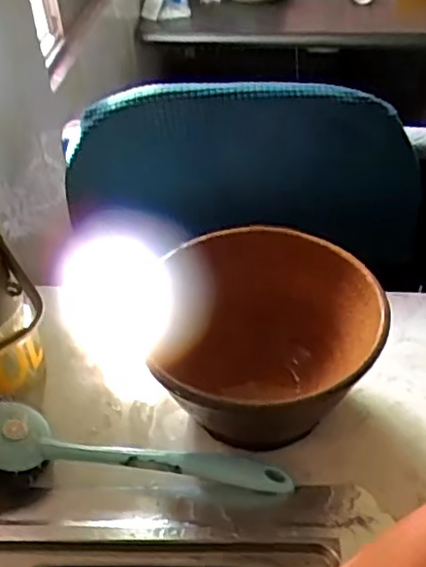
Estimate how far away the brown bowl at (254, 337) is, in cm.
55.5
